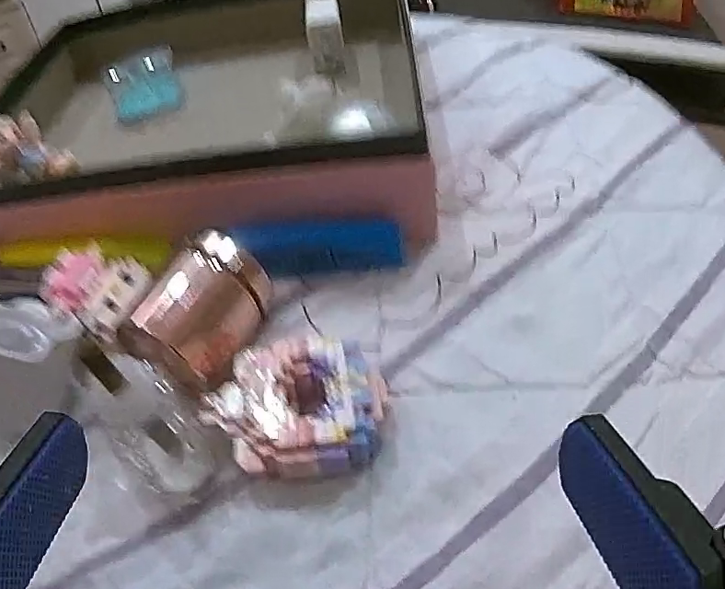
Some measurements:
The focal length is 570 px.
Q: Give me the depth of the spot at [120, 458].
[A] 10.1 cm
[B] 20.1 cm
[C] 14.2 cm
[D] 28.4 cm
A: B
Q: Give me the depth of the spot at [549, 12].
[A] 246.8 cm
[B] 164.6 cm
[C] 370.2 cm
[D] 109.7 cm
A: D
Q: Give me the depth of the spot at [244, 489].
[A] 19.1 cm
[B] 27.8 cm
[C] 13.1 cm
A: A
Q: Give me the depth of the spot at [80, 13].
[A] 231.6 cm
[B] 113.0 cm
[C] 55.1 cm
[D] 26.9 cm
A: B
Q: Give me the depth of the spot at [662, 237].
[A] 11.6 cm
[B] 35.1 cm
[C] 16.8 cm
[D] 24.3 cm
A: D
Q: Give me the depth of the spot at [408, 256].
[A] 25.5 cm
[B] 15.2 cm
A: A
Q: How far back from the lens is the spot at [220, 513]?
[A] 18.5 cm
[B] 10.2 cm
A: A
